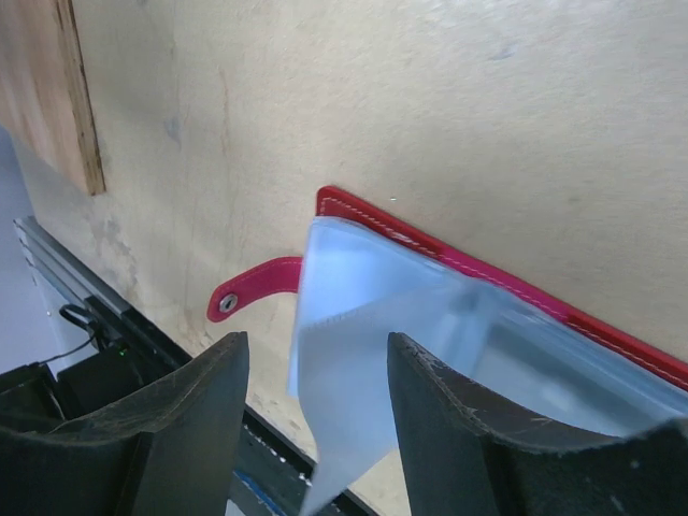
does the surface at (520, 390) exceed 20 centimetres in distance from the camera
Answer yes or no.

No

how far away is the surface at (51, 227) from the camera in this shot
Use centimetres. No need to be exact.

It's about 50 centimetres away.

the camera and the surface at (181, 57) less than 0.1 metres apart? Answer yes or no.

No

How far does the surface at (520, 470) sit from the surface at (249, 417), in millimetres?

I get 304 millimetres.

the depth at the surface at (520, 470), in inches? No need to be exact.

Somewhere near 2 inches.

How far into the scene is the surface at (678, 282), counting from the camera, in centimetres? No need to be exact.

Maybe 12 centimetres.

